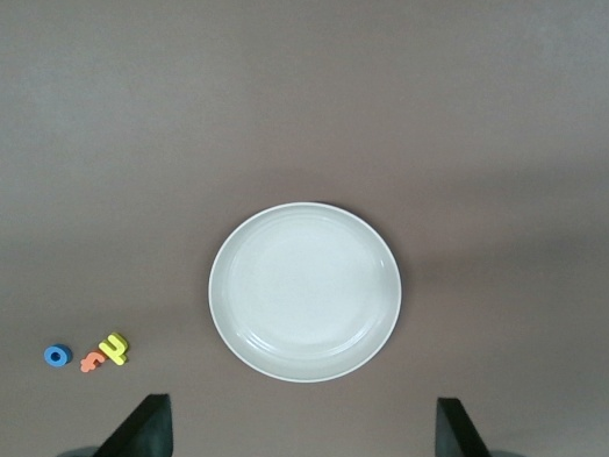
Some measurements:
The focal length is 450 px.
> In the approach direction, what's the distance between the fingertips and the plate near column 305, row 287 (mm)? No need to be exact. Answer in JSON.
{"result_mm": 318}
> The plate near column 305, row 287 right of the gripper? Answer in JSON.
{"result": false}
